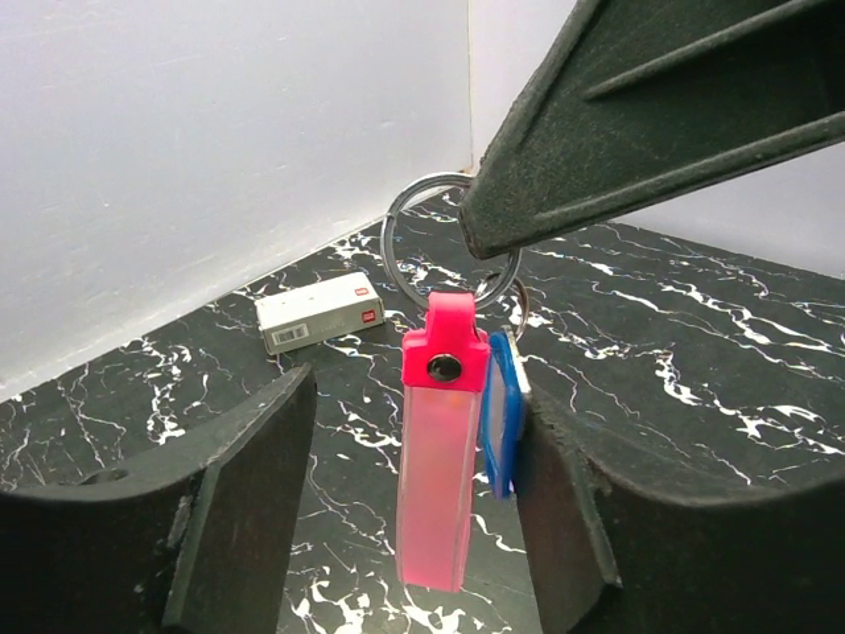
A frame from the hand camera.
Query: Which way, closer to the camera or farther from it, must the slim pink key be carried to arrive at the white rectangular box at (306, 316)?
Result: farther
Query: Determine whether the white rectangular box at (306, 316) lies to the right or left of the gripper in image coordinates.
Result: left
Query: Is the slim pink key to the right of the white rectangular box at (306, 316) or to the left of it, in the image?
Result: right
